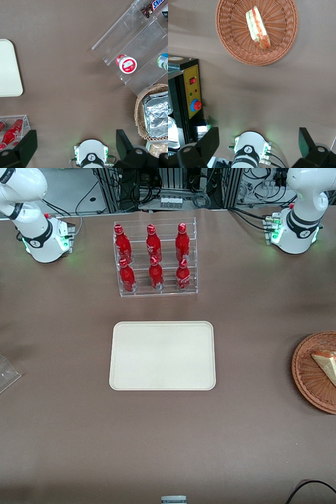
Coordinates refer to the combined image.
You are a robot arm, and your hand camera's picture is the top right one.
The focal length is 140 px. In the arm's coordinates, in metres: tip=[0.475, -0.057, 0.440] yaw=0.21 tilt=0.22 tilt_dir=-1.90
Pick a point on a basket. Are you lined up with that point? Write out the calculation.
Basket: at (232, 49)
Where the gripper would land: (278, 61)
Gap right in the image ≈ -0.178 m
Gap up in the image ≈ 0.056 m
Image right, in the arm's axes = (cos(yaw), sin(yaw)) = (cos(0.21), sin(0.21)) = (0.978, 0.208)
Image up, in the arm's axes = (-sin(yaw), cos(yaw)) = (-0.208, 0.978)
Move = gap right × image right + gap up × image up = -0.178 × (0.978, 0.208) + 0.056 × (-0.208, 0.978) = (-0.186, 0.018) m
Goal = tip + move = (0.475, -0.057) + (-0.186, 0.018) = (0.289, -0.039) m
Length of the move = √((-0.186)² + 0.018²) = 0.187 m
Lined up (within 0.02 m)? 0.187 ≥ 0.02, so no
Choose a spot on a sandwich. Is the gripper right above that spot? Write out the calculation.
Sandwich: at (257, 28)
Where the gripper would land: (278, 61)
Gap right in the image ≈ -0.061 m
Gap up in the image ≈ 0.128 m
Image right, in the arm's axes = (cos(yaw), sin(yaw)) = (cos(0.21), sin(0.21)) = (0.978, 0.208)
Image up, in the arm's axes = (-sin(yaw), cos(yaw)) = (-0.208, 0.978)
Move = gap right × image right + gap up × image up = -0.061 × (0.978, 0.208) + 0.128 × (-0.208, 0.978) = (-0.086, 0.112) m
Goal = tip + move = (0.475, -0.057) + (-0.086, 0.112) = (0.389, 0.055) m
Length of the move = √((-0.086)² + 0.112²) = 0.141 m
Lined up (within 0.02 m)? 0.141 ≥ 0.02, so no
